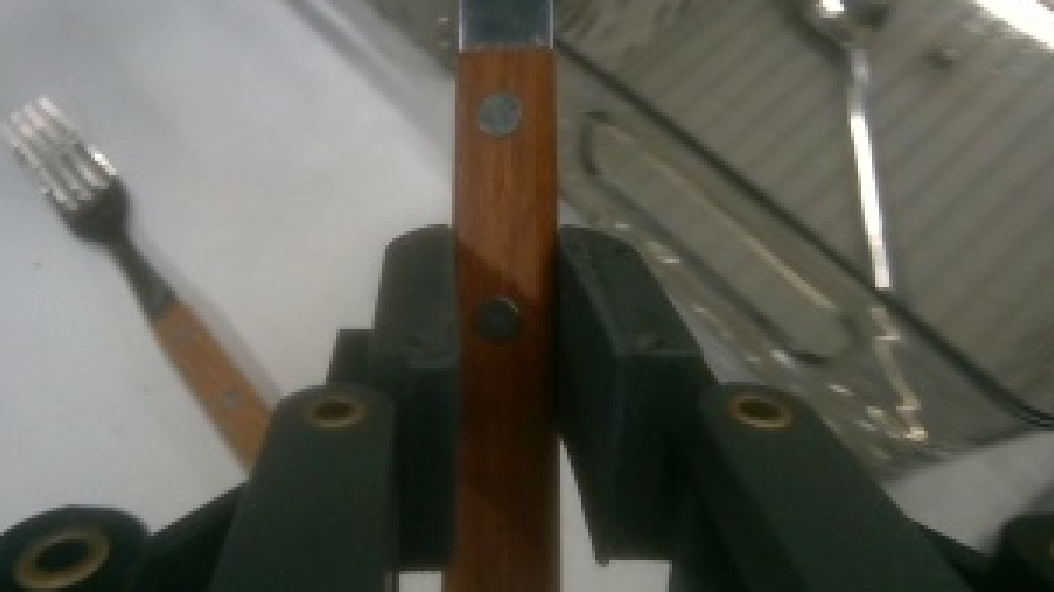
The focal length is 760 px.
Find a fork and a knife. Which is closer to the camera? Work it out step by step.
Fork: at (68, 166), depth ≈ 27.7 cm
Knife: at (502, 579), depth ≈ 8.0 cm
Comparison: 8.0 < 27.7
Closer to the camera: knife
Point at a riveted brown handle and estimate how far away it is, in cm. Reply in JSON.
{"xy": [232, 404], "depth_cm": 22.3}
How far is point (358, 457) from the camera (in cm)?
6.1
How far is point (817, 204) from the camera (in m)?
0.240
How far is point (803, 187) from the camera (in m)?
0.243
